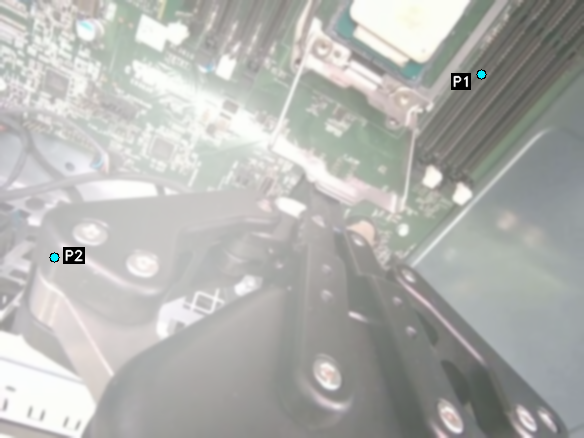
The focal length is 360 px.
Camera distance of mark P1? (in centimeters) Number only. 17.1
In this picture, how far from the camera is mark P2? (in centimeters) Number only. 6.4
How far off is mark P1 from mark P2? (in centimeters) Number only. 18.6
